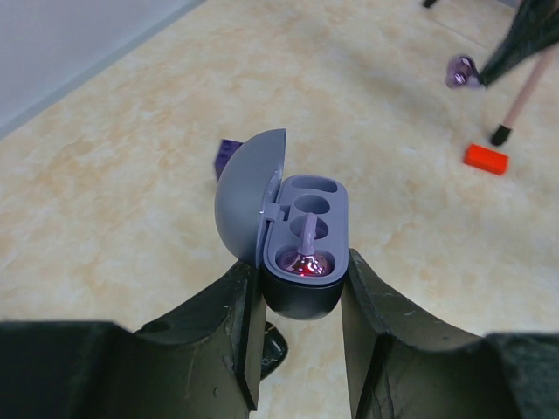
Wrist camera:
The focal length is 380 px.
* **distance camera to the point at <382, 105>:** 20 inches.
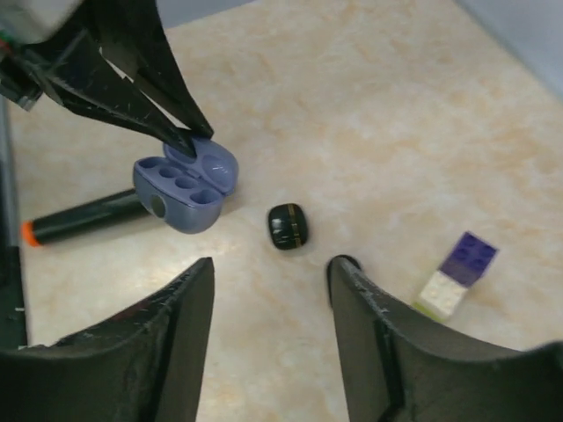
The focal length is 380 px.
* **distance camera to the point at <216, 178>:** 9 inches.
